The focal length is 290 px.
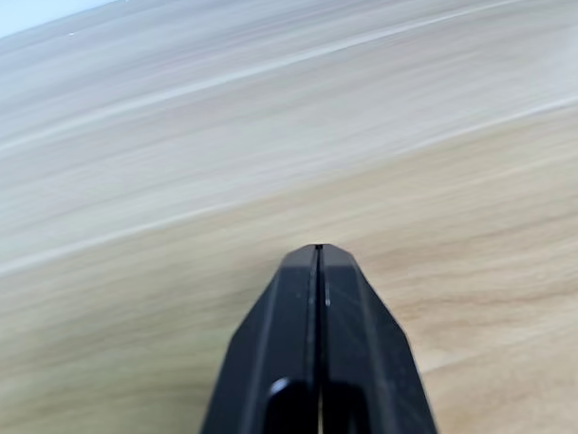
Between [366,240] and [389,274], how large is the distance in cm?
1.6

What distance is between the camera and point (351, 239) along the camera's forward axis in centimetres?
11.3

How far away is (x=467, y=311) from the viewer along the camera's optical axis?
0.306 feet

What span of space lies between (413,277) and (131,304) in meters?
0.10

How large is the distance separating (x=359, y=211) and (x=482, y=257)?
0.05m

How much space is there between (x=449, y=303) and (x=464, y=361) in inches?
0.70

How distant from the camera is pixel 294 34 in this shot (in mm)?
217

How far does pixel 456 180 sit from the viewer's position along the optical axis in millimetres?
124

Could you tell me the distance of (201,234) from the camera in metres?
0.12

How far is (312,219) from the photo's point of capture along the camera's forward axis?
121 millimetres

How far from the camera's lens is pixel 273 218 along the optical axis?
12.4 centimetres

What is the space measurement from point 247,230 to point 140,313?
5.0cm

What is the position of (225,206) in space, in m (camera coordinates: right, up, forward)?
(-0.029, 0.005, 0.130)

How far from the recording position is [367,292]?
69 mm

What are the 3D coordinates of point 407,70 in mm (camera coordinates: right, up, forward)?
(70, 86, 174)

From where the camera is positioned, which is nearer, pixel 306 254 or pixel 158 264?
pixel 306 254

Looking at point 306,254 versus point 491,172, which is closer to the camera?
point 306,254

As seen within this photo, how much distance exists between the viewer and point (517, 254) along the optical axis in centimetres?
10.2

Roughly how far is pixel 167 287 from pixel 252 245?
3.6cm

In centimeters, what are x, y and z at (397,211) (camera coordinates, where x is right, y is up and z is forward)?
(4.4, 0.2, 11.9)

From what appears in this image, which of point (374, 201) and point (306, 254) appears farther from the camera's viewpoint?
point (374, 201)
